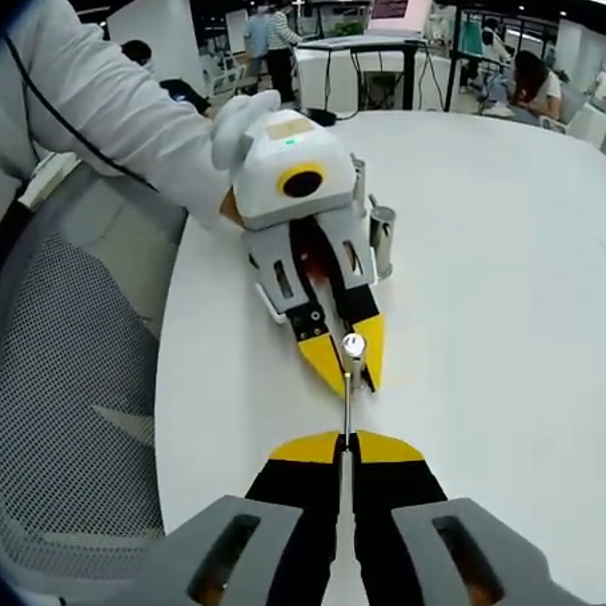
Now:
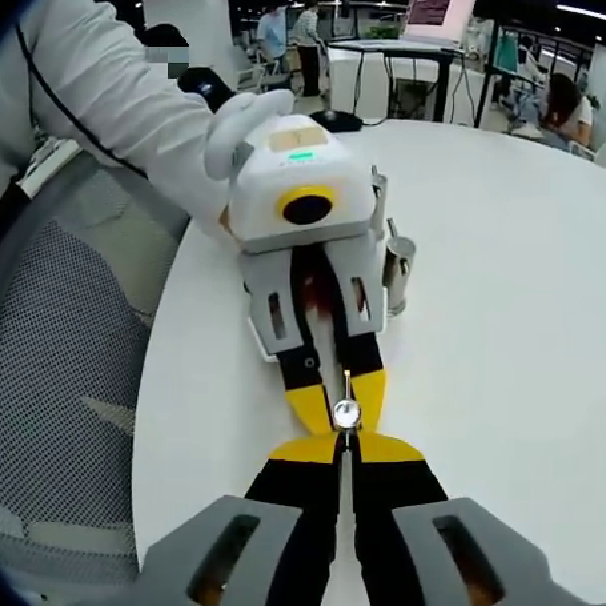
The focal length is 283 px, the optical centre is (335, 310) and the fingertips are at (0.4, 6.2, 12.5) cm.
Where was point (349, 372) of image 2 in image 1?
[350, 323]
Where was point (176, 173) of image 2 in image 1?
[176, 173]
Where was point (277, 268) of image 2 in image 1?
[279, 239]
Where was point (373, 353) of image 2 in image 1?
[369, 301]
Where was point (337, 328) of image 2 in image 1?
[335, 285]
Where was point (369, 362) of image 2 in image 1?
[367, 310]
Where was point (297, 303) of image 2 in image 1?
[299, 267]
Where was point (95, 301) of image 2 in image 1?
[102, 308]
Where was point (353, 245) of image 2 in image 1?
[341, 214]
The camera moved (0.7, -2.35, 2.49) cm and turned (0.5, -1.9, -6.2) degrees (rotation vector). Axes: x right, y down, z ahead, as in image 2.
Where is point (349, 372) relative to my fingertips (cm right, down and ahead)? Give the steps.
Match in image 1: (350, 323)
Lens distortion: small
With the camera's turn undone = (350, 323) rotated by (-0.5, 1.9, 6.2) degrees = (358, 328)
Parallax in y = 328 - 372 = -44 px
Pixels from centre = 328 - 310 = 18 px
Depth = (focal length * move down - pixels from centre * move ahead) / parallax = (283 * (-2.35) - 18 * 2.49) / (-44) = (-665.05 - 44.82) / (-44) = -709.87 / (-44) = 16.1 cm
Right of the camera = (x - centre x) * depth / focal length = (349 - 335) * 16.1 / 283 = 0.8 cm
Down from the camera = (y - centre y) * depth / focal length = (372 - 310) * 16.1 / 283 = 3.5 cm
Offset = (right, down, depth) - fingertips = (0.8, 3.5, 16.1) - (0.4, 6.2, 12.5) = (0.4, -2.7, 3.6) cm
Between the fingers? no
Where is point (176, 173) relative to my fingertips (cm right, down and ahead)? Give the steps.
Match in image 1: (176, 173)
Lens distortion: significant, but it mostly cancels in the depth
With the camera's turn undone = (176, 173) rotated by (-0.5, 1.9, 6.2) degrees = (204, 163)
Parallax in x = 204 - 176 = 28 px
Pixels from centre = 204 - 335 = -131 px
Depth = (focal length * move right - pixels from centre * move ahead) / parallax = (283 * 0.7 - (-131) * 2.49) / 28 = (198.1 - (-326.19)) / 28 = 524.29 / 28 = 18.7 cm
Right of the camera ≈ -13.2 cm
Down from the camera ≈ -11.4 cm
Offset = (right, down, depth) - fingertips = (-13.2, -11.4, 18.7) - (0.4, 6.2, 12.5) = (-13.6, -17.6, 6.2) cm
Between the fingers? no
